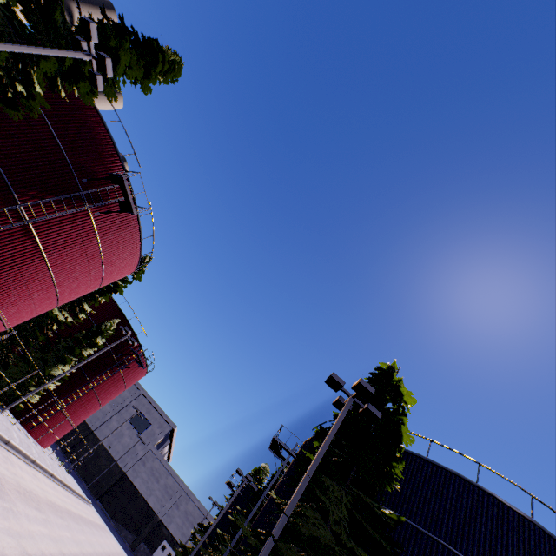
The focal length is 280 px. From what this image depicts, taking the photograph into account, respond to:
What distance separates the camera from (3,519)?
9.11m

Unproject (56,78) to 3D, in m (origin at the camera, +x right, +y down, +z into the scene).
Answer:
(-11.24, -10.14, 14.13)

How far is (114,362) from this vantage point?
32.1m

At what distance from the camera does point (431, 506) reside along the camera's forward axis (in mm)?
12016

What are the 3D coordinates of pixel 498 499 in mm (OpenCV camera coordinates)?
(9581, 9656, 12094)

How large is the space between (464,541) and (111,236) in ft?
81.0

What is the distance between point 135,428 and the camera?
55.2 m

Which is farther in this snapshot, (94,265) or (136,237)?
(136,237)

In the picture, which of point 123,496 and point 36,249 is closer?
point 36,249

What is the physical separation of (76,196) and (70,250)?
3.44m

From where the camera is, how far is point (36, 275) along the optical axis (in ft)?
55.5

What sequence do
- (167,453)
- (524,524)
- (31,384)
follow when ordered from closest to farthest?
(524,524) < (31,384) < (167,453)

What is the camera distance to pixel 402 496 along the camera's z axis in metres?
12.5

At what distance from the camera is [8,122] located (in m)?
14.4

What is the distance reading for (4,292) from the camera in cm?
1606

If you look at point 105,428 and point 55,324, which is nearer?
point 55,324

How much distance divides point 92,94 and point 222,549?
30.5 metres

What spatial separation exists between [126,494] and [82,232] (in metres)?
56.7

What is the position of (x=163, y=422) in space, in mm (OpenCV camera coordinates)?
(-23590, 29869, 57406)

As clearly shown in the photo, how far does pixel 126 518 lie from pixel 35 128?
62.7 metres

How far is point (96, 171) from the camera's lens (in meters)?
17.4

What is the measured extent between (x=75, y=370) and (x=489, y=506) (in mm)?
31817

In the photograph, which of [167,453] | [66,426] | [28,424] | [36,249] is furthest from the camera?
[167,453]
